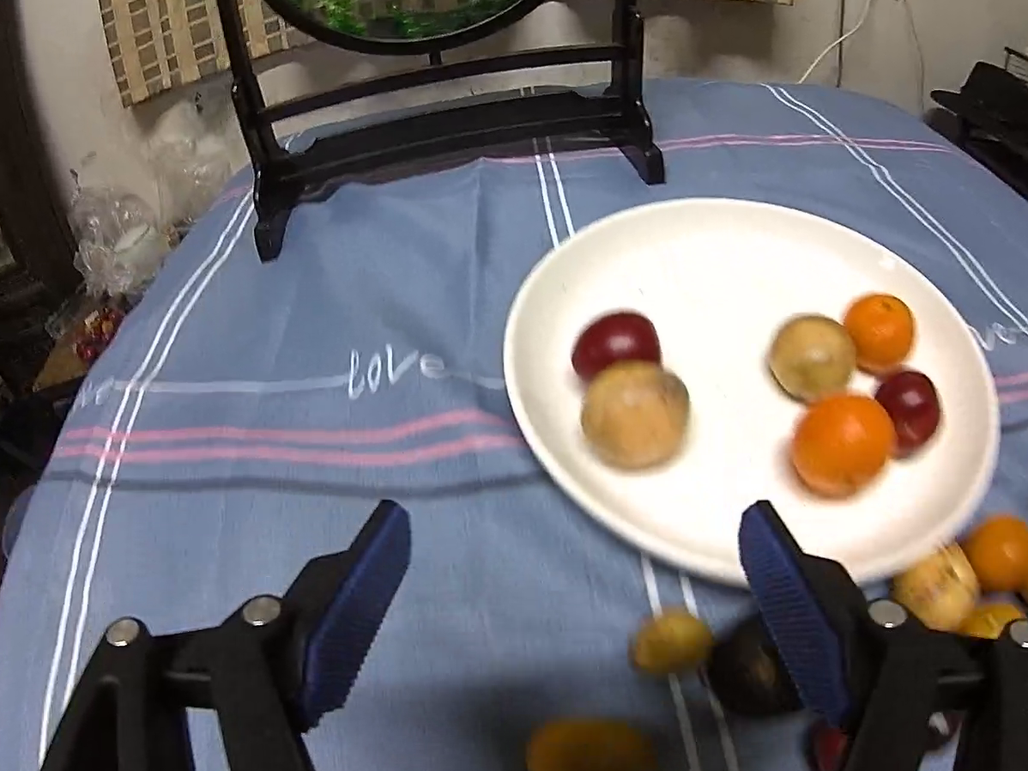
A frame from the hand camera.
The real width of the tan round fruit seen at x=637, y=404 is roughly 4.3 cm.
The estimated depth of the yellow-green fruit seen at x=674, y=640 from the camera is 15.8 cm.
